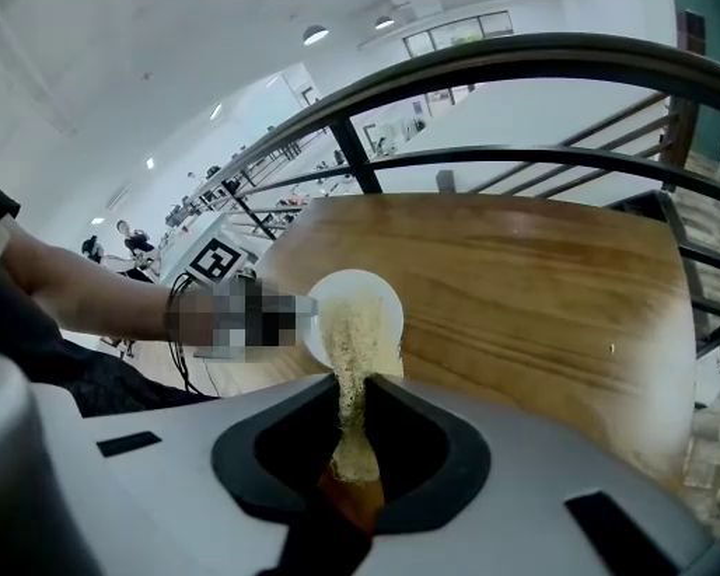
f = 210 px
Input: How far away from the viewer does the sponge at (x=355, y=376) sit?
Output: 4.1 inches.
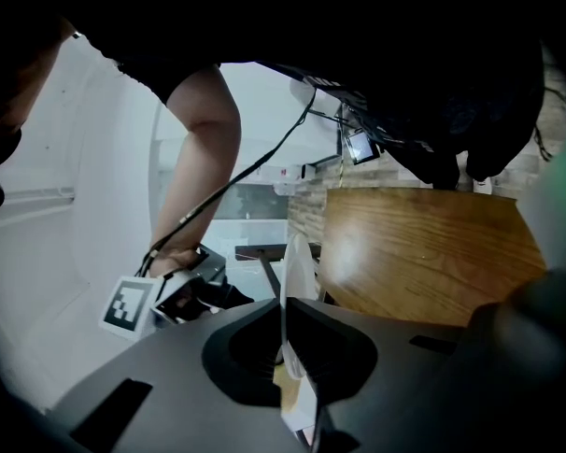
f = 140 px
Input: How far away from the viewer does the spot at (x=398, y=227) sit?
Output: 16.2 inches.
